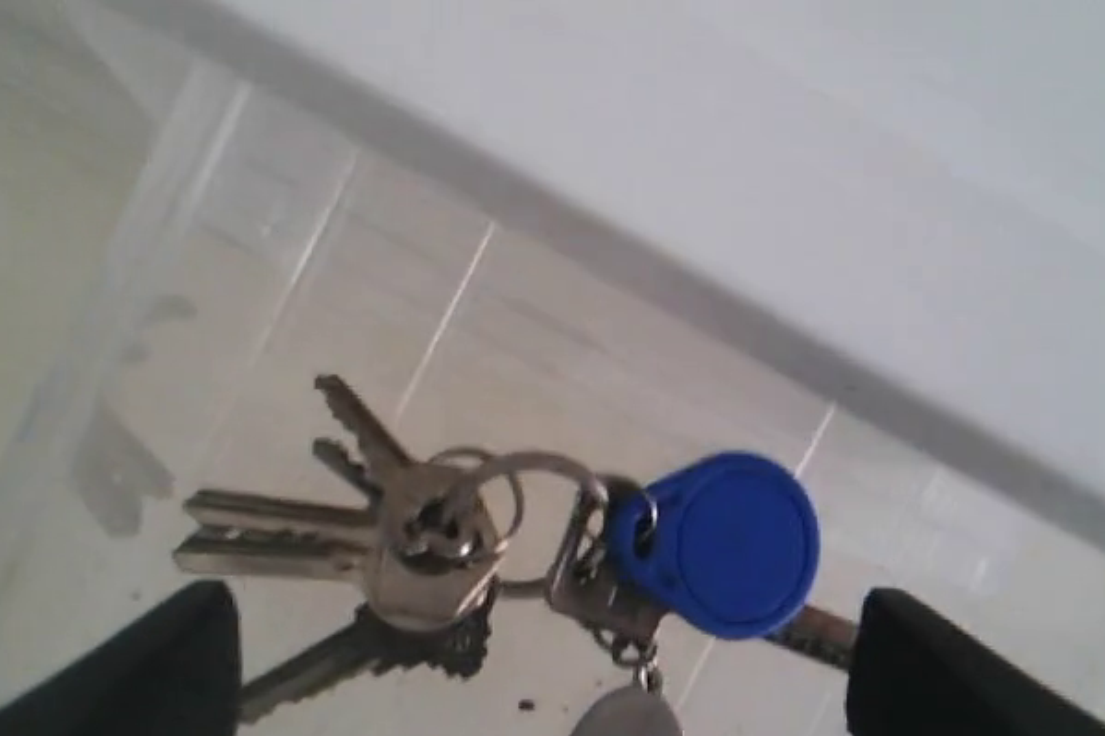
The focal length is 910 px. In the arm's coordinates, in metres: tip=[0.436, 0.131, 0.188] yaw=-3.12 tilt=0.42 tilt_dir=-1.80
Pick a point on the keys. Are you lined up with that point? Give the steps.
Keys: pixel (578, 563)
Going straight down, the gripper lands at: (536, 600)
Offset right in the picture ≈ 0.007 m
Offset up in the picture ≈ 0.006 m
Picture right, in the arm's axes = (cos(yaw), sin(yaw)) = (cos(-3.12), sin(-3.12)) = (-1.000, -0.022)
Picture up, in the arm's axes = (-sin(yaw), cos(yaw)) = (0.022, -1.000)
Move = offset right * picture right + offset up * picture up = 0.007 * (-1.000, -0.022) + 0.006 * (0.022, -1.000) = (-0.007, -0.006) m
New position = tip + move = (0.436, 0.131) + (-0.007, -0.006) = (0.429, 0.125) m
Length of the move = sqrt((-0.007)^2 + (-0.006)^2) = 0.009 m
Lined up (within 0.02 m)? 0.009 < 0.02, so yes
